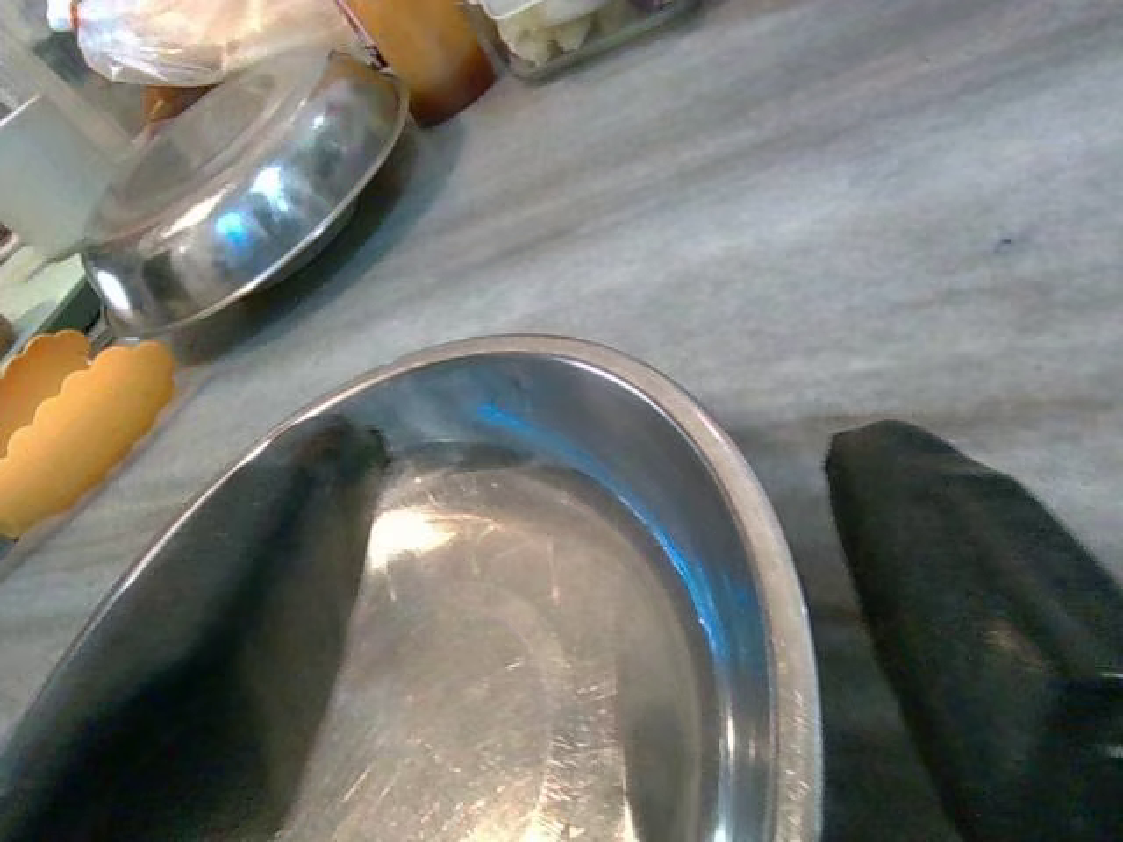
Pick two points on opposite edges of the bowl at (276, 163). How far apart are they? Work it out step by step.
Physical size ≈ 14.4 cm
Edge pixels: (96, 289), (395, 81)
Size in the image = sqrt((395 - 96)^2 + (289 - 81)^2) = 364 px
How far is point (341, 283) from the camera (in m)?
0.262
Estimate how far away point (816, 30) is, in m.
0.201
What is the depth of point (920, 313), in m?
0.123
